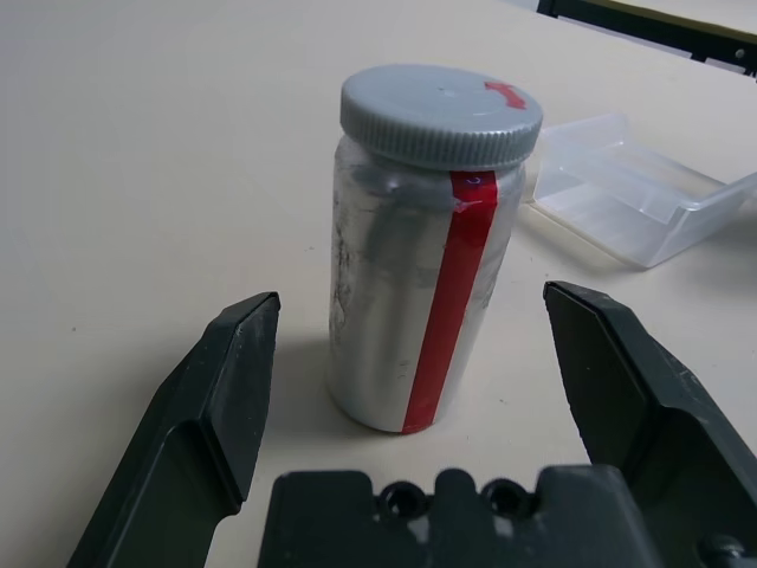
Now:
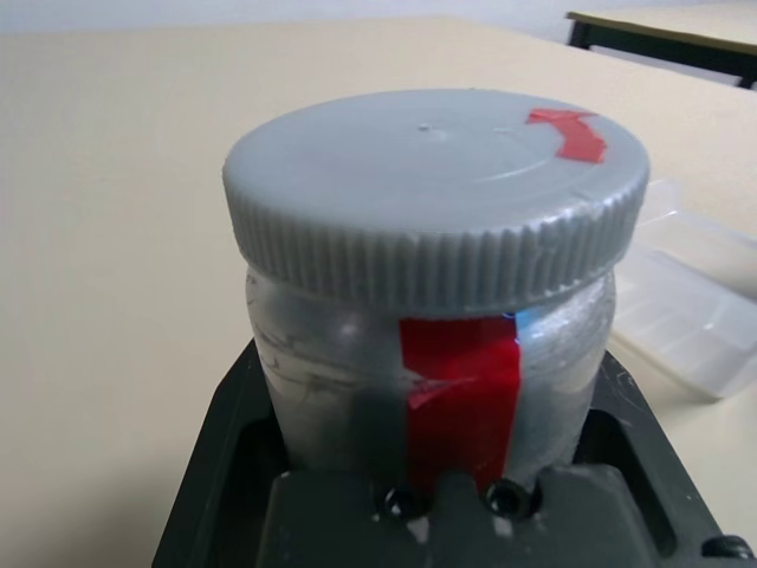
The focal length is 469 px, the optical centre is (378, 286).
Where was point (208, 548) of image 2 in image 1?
on the gripper
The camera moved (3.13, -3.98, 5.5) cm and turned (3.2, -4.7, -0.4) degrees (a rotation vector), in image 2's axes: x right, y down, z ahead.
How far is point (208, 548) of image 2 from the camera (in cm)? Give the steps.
Same point in image 1: it moves with the camera, so can't triangulate
Depth: about 6.2 cm
